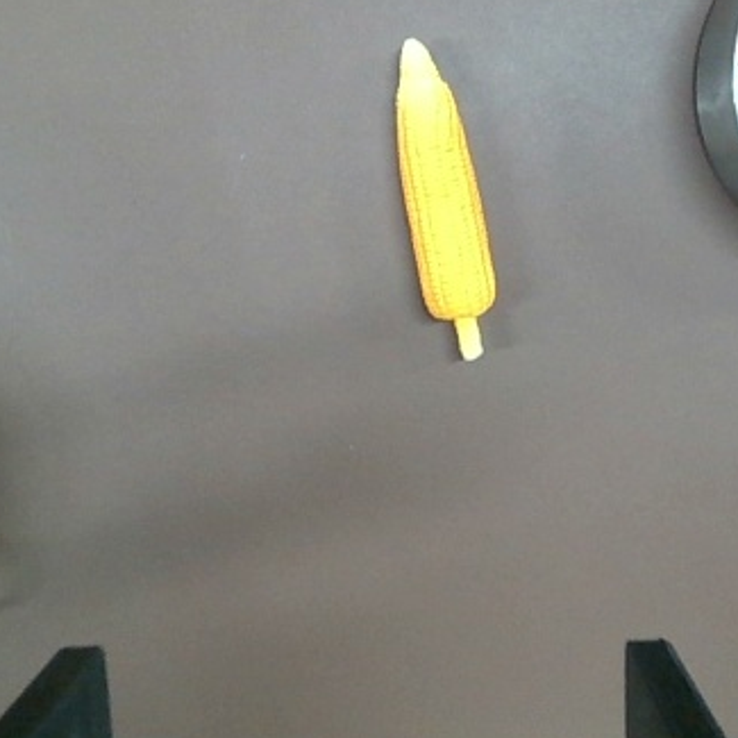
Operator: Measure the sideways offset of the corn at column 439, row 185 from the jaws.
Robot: right 22 millimetres
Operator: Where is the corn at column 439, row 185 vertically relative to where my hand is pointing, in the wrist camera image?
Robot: up 110 millimetres
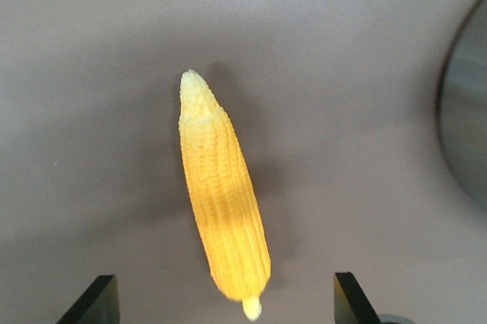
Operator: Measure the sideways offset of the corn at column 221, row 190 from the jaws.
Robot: left 10 millimetres
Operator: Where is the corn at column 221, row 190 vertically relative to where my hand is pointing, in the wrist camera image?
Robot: up 16 millimetres
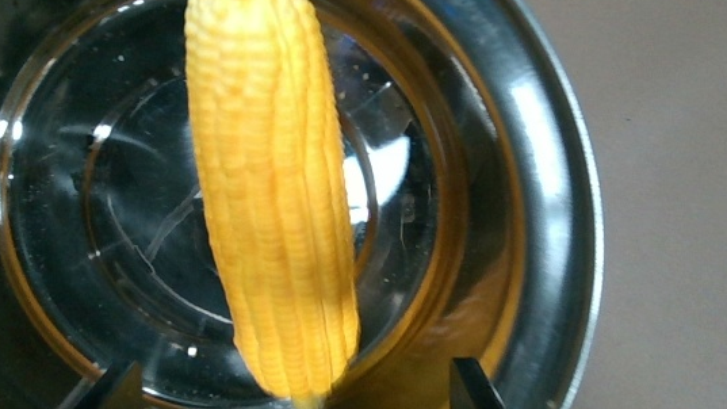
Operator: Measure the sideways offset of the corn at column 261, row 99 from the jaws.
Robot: left 9 millimetres
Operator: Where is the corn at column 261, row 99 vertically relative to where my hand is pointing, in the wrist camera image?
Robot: up 83 millimetres
